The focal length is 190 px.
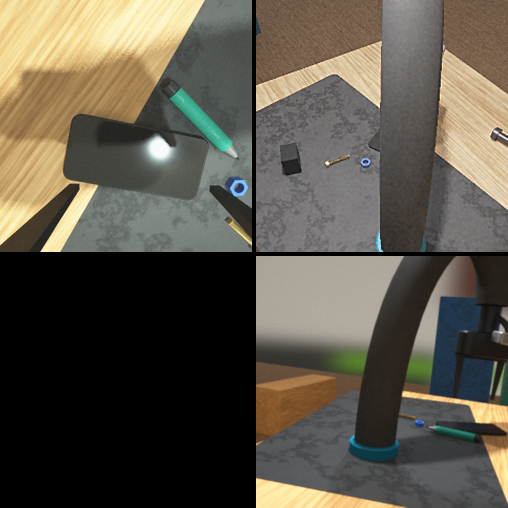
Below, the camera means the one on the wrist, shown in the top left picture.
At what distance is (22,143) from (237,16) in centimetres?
27.7

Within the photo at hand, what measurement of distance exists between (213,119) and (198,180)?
73 mm

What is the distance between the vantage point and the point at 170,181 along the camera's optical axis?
210 mm

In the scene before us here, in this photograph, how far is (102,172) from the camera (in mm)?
208

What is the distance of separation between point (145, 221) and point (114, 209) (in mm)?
41

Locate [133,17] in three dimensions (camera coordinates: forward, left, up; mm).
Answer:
(198, -8, 117)

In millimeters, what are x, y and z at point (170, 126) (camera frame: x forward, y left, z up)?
(211, -51, 0)

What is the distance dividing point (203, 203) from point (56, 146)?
188 millimetres

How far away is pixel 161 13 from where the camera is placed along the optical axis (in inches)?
7.80

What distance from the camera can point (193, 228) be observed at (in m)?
0.23

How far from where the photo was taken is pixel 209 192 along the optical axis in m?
0.22

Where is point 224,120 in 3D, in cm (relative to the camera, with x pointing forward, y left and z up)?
(21.1, -11.6, 0.7)

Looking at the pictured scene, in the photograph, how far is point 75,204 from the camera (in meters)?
0.22

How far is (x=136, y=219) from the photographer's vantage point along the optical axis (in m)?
0.22

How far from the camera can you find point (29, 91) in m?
0.21

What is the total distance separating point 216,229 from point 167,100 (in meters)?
0.17

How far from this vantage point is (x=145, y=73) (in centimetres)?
20.5

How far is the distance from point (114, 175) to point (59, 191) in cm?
6.9
